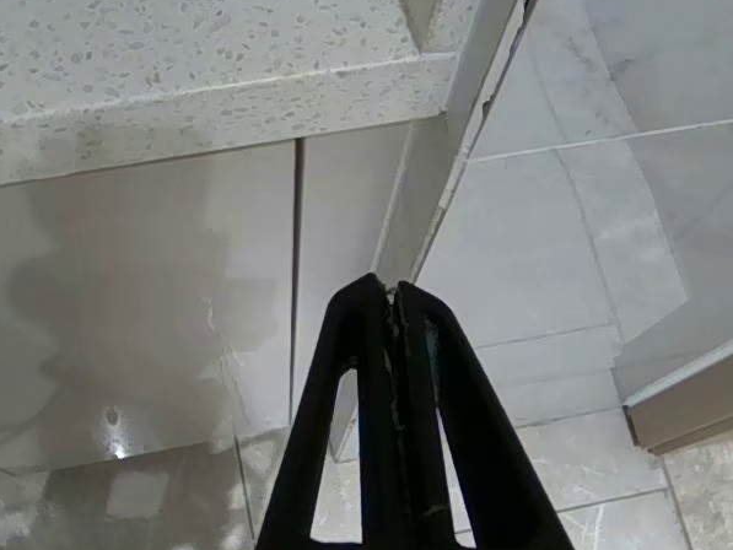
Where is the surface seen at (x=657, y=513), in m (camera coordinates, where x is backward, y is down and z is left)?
(-0.987, 0.298, -0.361)

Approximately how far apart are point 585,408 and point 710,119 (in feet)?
2.235

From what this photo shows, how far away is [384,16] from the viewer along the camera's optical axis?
0.960ft

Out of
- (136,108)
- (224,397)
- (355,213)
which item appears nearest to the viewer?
(136,108)

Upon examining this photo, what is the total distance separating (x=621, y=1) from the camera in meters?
0.257

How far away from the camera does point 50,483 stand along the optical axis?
3.109ft

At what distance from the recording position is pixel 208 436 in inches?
36.88

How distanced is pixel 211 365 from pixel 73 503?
0.426 m

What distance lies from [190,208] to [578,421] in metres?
0.756

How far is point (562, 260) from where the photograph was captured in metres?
0.487

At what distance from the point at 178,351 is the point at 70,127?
343mm

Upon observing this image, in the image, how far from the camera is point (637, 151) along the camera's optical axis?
0.364 m

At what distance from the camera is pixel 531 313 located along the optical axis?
0.577m

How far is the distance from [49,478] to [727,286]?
78.2 cm

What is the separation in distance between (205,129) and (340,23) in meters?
0.061

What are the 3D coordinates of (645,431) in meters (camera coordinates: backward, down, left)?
(-0.988, 0.195, -0.342)

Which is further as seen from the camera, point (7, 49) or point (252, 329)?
point (252, 329)

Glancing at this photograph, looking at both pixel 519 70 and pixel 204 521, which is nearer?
pixel 519 70

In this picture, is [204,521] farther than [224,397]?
Yes

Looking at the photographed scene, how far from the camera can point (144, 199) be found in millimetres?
371

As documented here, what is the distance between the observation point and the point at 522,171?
0.353 metres

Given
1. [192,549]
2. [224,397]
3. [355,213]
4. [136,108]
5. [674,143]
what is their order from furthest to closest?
[192,549] → [224,397] → [355,213] → [674,143] → [136,108]

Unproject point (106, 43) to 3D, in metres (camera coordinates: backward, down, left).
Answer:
(-0.280, -0.081, 0.091)
